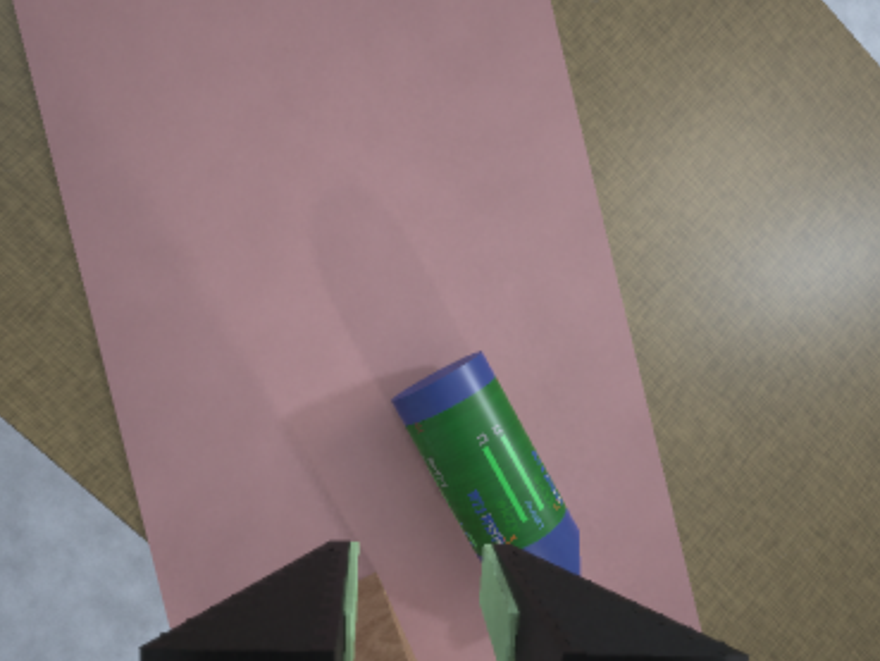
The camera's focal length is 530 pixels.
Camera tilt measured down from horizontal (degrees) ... 75
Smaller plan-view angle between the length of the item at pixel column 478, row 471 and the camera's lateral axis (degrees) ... 60
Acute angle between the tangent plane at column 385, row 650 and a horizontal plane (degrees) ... 90
